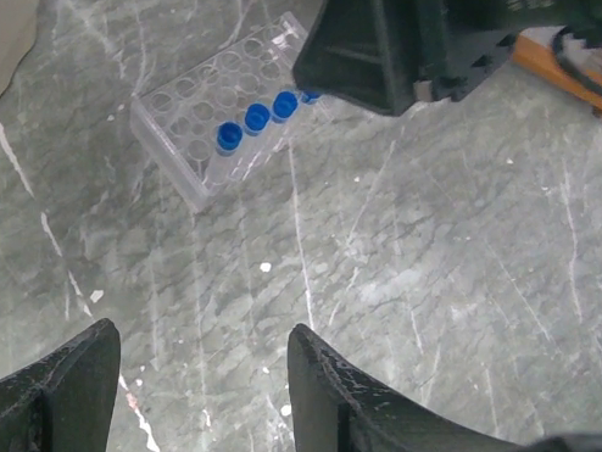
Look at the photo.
By how much should the gripper move forward to bring its tips level with the blue cap near (256, 120) in inches? A rough figure will do.
Answer:
6 inches.
The blue cap near (256, 120): left or right of the hand?
Answer:
Right.
